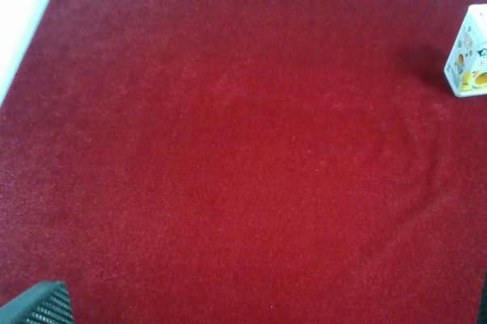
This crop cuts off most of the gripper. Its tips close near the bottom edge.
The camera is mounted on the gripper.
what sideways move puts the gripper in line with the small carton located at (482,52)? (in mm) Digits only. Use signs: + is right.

197

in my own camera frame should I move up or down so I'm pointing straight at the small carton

up

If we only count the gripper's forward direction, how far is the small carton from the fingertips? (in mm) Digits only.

355

